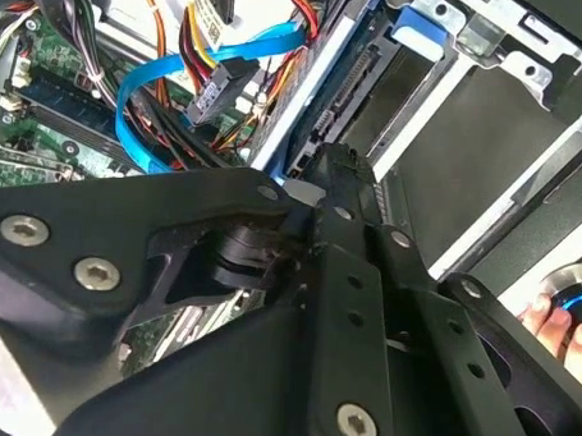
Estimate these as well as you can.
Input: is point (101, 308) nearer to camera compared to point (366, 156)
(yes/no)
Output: yes
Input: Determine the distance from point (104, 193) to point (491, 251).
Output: Roughly 14.2 cm in a straight line.
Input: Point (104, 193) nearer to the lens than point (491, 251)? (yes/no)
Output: yes
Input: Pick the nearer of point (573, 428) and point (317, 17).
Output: The nearer one is point (573, 428).
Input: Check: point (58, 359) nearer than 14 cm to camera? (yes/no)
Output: yes
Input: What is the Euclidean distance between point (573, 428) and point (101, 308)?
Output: I get 8.2 cm.
